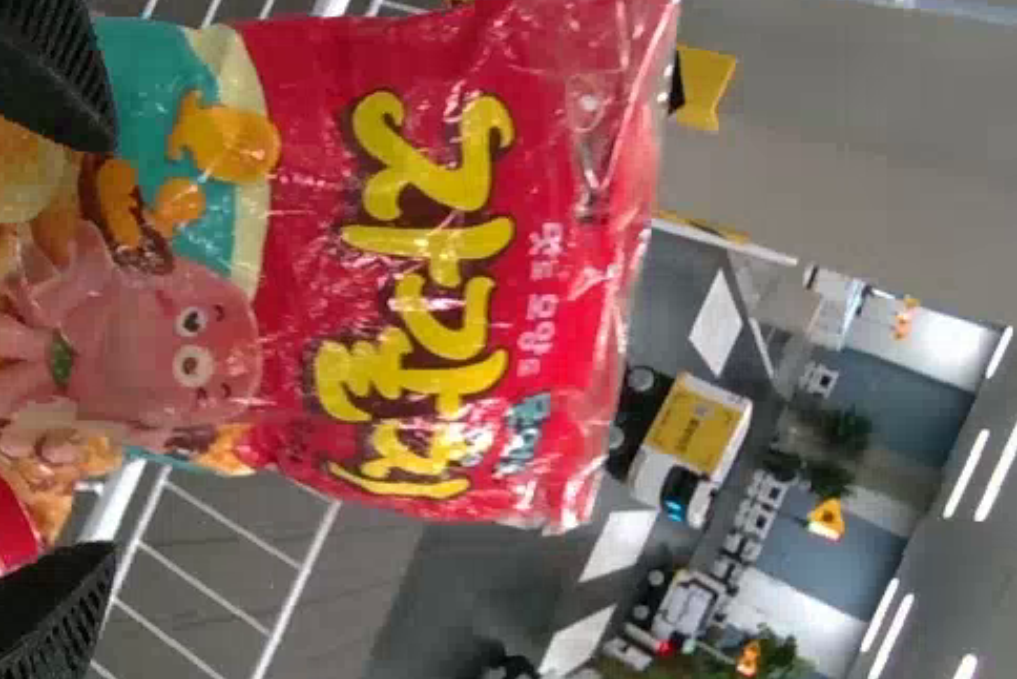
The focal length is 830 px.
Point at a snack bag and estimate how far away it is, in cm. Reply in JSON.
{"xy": [345, 263], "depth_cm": 20.9}
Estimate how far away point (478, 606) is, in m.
4.150
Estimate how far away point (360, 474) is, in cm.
24.2
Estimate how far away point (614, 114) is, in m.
0.228
